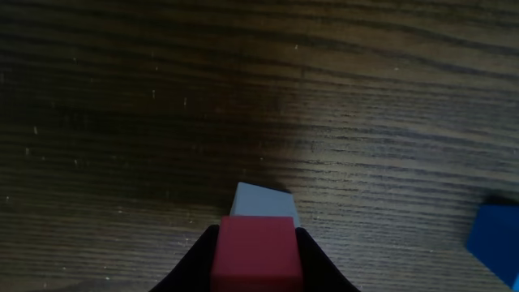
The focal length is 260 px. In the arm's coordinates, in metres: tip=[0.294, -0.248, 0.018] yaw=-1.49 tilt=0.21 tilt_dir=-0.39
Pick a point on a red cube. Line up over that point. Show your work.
Red cube: pixel (256, 263)
Spot straight below the gripper: (252, 205)
Offset right in the image ~ 0.000 m
Offset up in the image ~ 0.009 m, after correcting for the viewing angle (in raw pixels, the point is below the landing spot)
Image right, in the arm's axes = (cos(yaw), sin(yaw)) = (cos(-1.49), sin(-1.49)) = (0.081, -0.997)
Image up, in the arm's axes = (-sin(yaw), cos(yaw)) = (0.997, 0.081)
Move = offset right * image right + offset up * image up = 0.000 * (0.081, -0.997) + 0.009 * (0.997, 0.081) = (0.009, 0.001) m
Target = tip + move = (0.294, -0.248) + (0.009, 0.001) = (0.303, -0.247) m
Distance to move = sqrt(0.009**2 + 0.001**2) = 0.009 m
Lined up before the move (within 0.02 m)? 0.009 < 0.02, so yes
